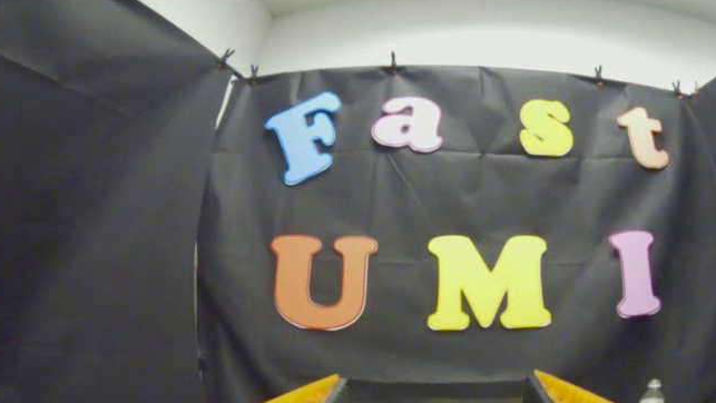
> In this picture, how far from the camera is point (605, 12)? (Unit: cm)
151.8 centimeters.
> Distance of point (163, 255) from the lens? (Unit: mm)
879 millimeters.
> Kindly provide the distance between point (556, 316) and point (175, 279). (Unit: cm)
108.5 centimeters.
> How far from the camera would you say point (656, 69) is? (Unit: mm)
1262 millimeters.
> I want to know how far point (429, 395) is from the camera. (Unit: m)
0.808 meters.
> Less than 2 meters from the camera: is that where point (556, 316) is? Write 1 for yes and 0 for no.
1
